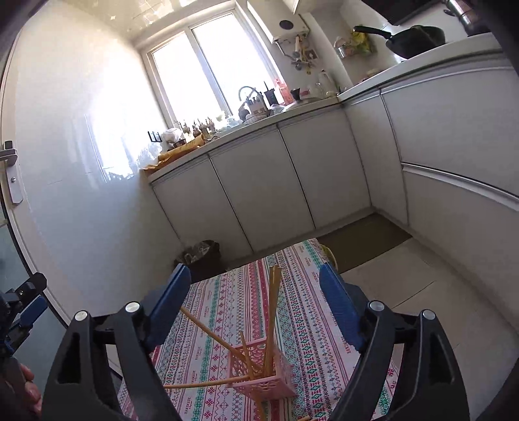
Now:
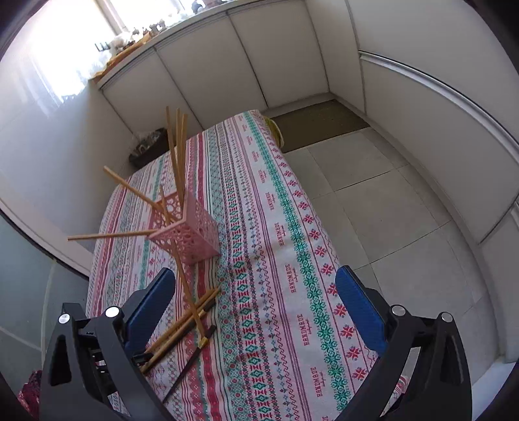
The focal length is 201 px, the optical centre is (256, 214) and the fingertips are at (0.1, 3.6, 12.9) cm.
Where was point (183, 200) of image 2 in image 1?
[273, 356]
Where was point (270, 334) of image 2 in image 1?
out of view
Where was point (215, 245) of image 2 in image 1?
[292, 388]
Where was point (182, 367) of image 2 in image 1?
out of view
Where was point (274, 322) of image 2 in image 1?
out of view
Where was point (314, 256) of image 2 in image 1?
[390, 389]
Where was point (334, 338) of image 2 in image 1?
out of view
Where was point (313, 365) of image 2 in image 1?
out of view
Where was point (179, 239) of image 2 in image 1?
[262, 387]
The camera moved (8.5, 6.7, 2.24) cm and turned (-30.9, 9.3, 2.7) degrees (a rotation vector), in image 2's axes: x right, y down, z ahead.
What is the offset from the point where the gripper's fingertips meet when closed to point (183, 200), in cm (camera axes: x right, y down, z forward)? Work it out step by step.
Same point in image 1: (273, 356)
Lens distortion: too large to triangulate
Estimated depth ≈ 26.2 cm
Right of the camera ≈ -9.9 cm
Down from the camera ≈ -1.9 cm
From the fingertips = (right, down, depth) - fingertips = (-9.9, -1.9, 26.2) - (0.1, 3.6, 12.9) = (-10.0, -5.5, 13.3) cm
If I closed now, would that point be between the fingertips? no
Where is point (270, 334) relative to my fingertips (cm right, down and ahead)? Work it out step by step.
Same point in image 1: out of view, so can't triangulate
Estimated depth ≈ 21.3 cm
Right of the camera ≈ 1.8 cm
Down from the camera ≈ 14.7 cm
From the fingertips = (right, down, depth) - fingertips = (1.8, 14.7, 21.3) - (0.1, 3.6, 12.9) = (1.7, 11.1, 8.4) cm
If I closed now, would that point be between the fingertips? no
